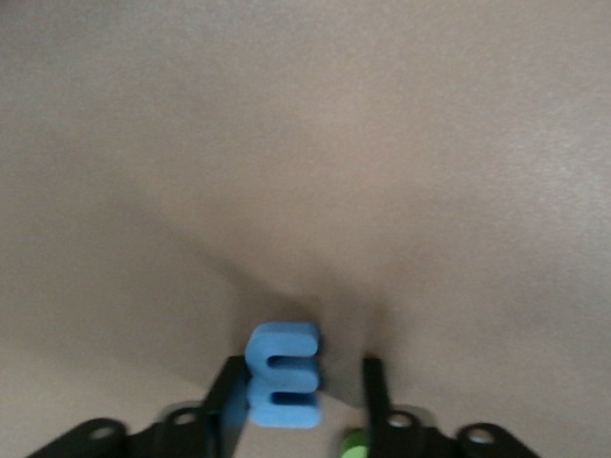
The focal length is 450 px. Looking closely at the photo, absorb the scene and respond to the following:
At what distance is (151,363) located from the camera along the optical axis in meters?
0.16

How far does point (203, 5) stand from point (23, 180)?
8.1 centimetres

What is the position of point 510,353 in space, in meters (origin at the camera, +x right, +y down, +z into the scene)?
(0.068, 0.041, 0.145)

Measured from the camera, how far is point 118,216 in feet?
0.49

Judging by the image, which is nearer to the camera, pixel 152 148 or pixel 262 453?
pixel 152 148

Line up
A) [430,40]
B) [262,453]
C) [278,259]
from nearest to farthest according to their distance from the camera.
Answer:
1. [430,40]
2. [278,259]
3. [262,453]

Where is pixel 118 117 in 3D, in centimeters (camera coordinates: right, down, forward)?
(-5.7, -3.4, 14.0)

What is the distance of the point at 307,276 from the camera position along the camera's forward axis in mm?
147

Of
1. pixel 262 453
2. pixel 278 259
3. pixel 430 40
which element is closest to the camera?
pixel 430 40

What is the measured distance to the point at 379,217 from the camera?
0.14m

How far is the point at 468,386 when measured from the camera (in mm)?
150

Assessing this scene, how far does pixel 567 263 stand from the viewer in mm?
135

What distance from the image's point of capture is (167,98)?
137mm

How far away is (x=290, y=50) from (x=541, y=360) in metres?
0.13

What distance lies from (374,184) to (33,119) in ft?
0.35

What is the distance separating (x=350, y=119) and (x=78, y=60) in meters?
0.08

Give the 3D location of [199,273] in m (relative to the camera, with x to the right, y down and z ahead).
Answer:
(-0.035, 0.015, 0.151)

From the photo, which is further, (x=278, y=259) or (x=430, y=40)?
(x=278, y=259)

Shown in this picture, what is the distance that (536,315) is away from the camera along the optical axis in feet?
0.46

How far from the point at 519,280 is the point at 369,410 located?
0.06 m

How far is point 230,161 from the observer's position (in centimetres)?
13.9

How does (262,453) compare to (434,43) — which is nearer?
(434,43)

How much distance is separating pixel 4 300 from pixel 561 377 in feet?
0.63
